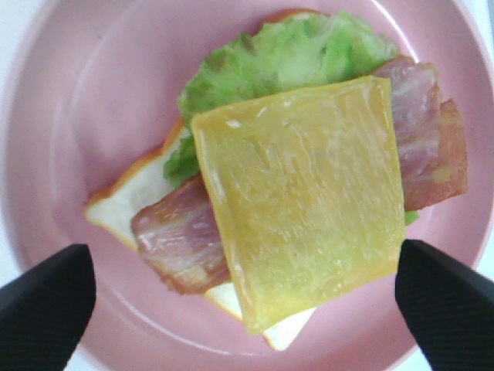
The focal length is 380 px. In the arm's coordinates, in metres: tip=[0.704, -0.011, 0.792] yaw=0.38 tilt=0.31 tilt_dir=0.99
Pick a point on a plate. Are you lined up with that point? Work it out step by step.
Plate: pixel (105, 67)
Spot straight below the gripper: (237, 255)
Gap right in the image ≈ -0.043 m
Gap up in the image ≈ 0.063 m
Image right, in the arm's axes = (cos(yaw), sin(yaw)) = (cos(0.38), sin(0.38)) = (0.929, 0.371)
Image up, in the arm's axes = (-sin(yaw), cos(yaw)) = (-0.371, 0.929)
Move = gap right * image right + gap up * image up = -0.043 * (0.929, 0.371) + 0.063 * (-0.371, 0.929) = (-0.063, 0.043) m
New position = tip + move = (0.704, -0.011) + (-0.063, 0.043) = (0.641, 0.032) m
Distance to move = sqrt((-0.063)^2 + 0.043^2) = 0.076 m
Lined up (within 0.02 m)? 0.076 >= 0.02, so no
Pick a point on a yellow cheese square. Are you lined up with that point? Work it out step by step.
Yellow cheese square: pixel (299, 164)
Spot straight below the gripper: (237, 255)
Gap right in the image ≈ 0.022 m
Gap up in the image ≈ 0.031 m
Image right, in the arm's axes = (cos(yaw), sin(yaw)) = (cos(0.38), sin(0.38)) = (0.929, 0.371)
Image up, in the arm's axes = (-sin(yaw), cos(yaw)) = (-0.371, 0.929)
Move = gap right * image right + gap up * image up = 0.022 * (0.929, 0.371) + 0.031 * (-0.371, 0.929) = (0.009, 0.037) m
New position = tip + move = (0.704, -0.011) + (0.009, 0.037) = (0.713, 0.026) m
Distance to move = sqrt(0.009^2 + 0.037^2) = 0.038 m
Lined up (within 0.02 m)? 0.038 >= 0.02, so no
